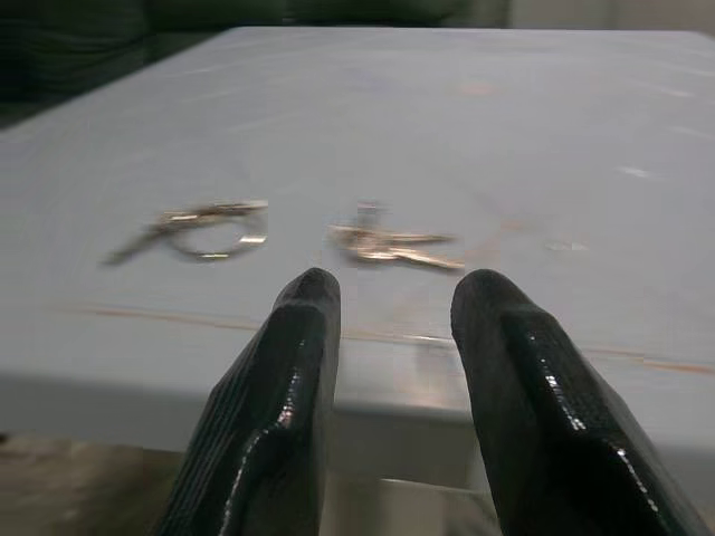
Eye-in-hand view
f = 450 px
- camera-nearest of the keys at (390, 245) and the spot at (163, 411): spot at (163, 411)
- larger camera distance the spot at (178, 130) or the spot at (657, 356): spot at (178, 130)
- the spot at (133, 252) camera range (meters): 0.204
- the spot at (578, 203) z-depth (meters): 0.243
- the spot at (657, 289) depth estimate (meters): 0.180
